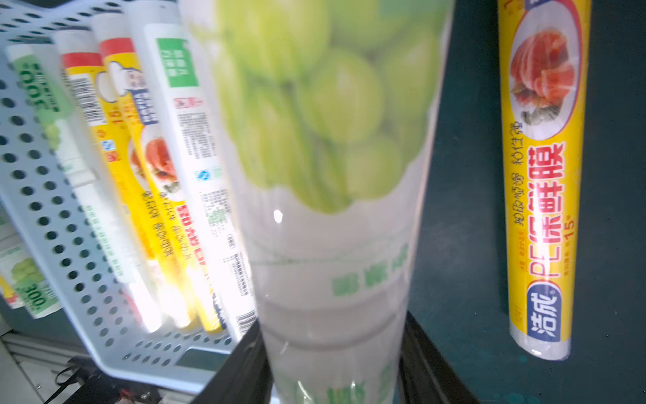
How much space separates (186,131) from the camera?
7.16 inches

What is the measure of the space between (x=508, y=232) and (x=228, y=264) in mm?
244

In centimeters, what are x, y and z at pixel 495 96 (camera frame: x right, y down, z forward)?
(12.6, -7.1, 17.1)

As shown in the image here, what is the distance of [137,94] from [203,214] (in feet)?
0.351

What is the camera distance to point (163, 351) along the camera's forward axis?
0.268 meters

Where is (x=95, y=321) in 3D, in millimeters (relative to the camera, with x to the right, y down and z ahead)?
(-265, 131, 256)

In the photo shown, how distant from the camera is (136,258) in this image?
0.841ft

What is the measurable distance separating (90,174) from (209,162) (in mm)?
139

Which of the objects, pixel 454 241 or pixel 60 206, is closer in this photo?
pixel 454 241

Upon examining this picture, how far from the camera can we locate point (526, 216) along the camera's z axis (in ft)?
0.523

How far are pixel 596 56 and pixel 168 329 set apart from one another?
473 mm

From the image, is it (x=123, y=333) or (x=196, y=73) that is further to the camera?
(x=123, y=333)

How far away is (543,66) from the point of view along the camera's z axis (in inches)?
5.15

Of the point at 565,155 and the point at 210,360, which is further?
the point at 210,360

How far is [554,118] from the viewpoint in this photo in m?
0.134

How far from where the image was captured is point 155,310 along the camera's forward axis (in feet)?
0.900

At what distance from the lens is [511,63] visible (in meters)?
0.141

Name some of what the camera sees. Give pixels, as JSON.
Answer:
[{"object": "white grape-printed roll", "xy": [331, 245]}]
